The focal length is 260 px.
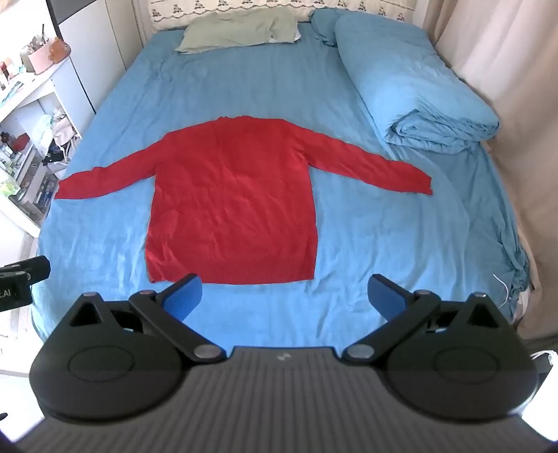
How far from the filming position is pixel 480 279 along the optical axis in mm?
614

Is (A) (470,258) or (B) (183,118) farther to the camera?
(B) (183,118)

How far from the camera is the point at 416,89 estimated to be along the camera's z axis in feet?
2.395

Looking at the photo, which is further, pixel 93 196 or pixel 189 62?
pixel 189 62

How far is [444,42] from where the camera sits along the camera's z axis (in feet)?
2.874

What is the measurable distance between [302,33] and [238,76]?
628mm

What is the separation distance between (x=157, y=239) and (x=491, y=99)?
1319mm

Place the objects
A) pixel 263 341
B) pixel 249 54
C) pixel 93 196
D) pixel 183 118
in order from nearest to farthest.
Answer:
pixel 263 341
pixel 93 196
pixel 183 118
pixel 249 54

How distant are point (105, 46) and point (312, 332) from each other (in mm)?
1736

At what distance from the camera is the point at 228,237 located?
670 mm

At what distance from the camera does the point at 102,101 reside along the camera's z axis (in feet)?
3.490

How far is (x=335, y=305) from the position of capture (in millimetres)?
598

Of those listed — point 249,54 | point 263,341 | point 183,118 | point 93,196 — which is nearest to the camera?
point 263,341

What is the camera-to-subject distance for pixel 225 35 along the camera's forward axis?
1.143m

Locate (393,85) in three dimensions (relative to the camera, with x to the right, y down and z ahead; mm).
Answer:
(380, -486, 763)

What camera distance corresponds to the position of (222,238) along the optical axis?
66.7 cm

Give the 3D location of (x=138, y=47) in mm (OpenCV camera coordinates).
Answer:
(-1078, -1277, 1335)

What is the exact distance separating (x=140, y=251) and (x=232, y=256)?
0.267 m

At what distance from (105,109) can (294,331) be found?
1189 mm

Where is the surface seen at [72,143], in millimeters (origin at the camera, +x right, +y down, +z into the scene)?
(-1085, -402, 931)

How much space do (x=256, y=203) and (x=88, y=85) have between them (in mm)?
1158

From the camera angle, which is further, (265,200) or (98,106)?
(98,106)

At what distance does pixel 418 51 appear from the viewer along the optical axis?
88.7 cm
